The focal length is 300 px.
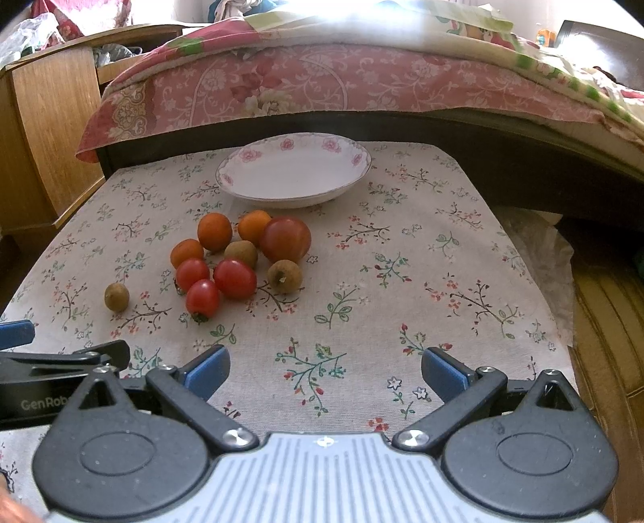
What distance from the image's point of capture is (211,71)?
368 mm

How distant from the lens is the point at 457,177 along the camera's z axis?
0.36 metres

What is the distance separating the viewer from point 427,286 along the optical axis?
237 millimetres

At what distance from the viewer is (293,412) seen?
171mm

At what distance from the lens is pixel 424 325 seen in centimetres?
21.1

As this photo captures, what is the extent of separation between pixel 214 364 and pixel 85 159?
1.928 ft

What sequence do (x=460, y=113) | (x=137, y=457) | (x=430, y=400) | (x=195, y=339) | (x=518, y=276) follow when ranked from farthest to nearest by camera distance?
(x=460, y=113) > (x=518, y=276) > (x=195, y=339) > (x=430, y=400) > (x=137, y=457)

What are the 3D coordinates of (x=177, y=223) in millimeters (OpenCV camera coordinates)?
(-169, -65, 312)

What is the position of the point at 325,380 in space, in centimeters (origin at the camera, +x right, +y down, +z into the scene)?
(0.1, 6.5, 18.6)

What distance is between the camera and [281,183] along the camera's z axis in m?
0.35

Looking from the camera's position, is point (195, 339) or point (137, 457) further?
point (195, 339)

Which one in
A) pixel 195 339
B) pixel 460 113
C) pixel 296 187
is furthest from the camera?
pixel 460 113

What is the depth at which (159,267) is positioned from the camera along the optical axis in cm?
26.3

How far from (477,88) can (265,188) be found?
374 mm

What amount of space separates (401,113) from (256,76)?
9.09 inches

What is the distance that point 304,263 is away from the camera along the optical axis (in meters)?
0.26

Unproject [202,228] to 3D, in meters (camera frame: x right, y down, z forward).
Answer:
(-0.113, -0.048, 0.258)

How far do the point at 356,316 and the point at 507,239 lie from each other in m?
0.19

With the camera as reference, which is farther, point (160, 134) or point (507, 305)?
point (160, 134)

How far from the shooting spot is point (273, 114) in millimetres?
405

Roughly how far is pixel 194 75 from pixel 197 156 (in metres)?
0.14

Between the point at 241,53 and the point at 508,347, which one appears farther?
the point at 241,53

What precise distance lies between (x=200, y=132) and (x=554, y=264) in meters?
0.84
